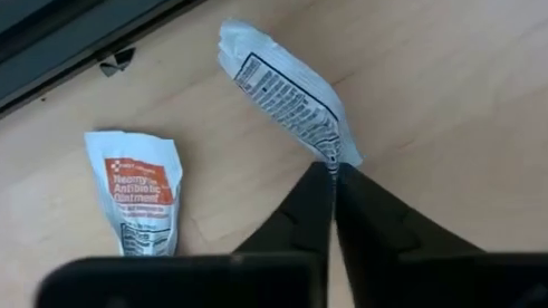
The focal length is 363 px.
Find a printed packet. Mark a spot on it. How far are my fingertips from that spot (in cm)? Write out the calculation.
Where the fingertips would meet: at (328, 175), depth: about 11.0 cm
Printed packet: at (328, 150), depth: about 10.4 cm
Ahead = object depth - fingertip depth = 10.4 - 11.0 = -0.6 cm
Right of the fingertips: about -0.1 cm
Down from the fingertips: about -0.8 cm
Total distance = sqrt(ahead^2 + right^2 + down^2) = sqrt((-0.6)^2 + (-0.1)^2 + (-0.8)^2) = 1.0 cm
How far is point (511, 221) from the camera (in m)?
0.107
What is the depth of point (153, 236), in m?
0.116
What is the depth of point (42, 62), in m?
0.092
